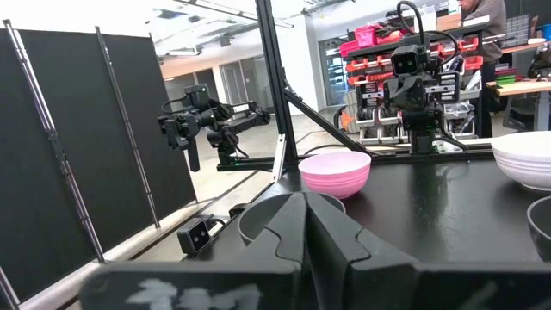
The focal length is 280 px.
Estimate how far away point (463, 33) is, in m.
1.883
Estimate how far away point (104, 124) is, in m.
2.036
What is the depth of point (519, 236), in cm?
37.8
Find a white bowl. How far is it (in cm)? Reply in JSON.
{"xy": [535, 156], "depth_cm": 44.0}
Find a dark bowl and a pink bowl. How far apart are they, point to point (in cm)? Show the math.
Dark bowl: pixel (538, 211), depth ≈ 30.3 cm
Pink bowl: pixel (331, 177), depth ≈ 53.4 cm
Gap across the image ≈ 18.2 cm
Depth gap = 53.4 − 30.3 = 23.1 cm
Straight-line distance = √(gap across the image² + depth gap²) = √(18.2² + 23.1²) = 29.4 cm
